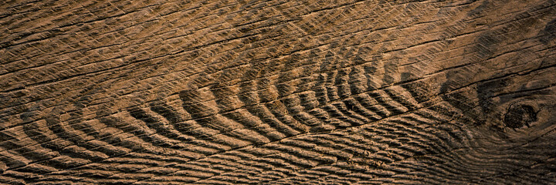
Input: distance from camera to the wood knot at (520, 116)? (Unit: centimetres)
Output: 27.4 centimetres.
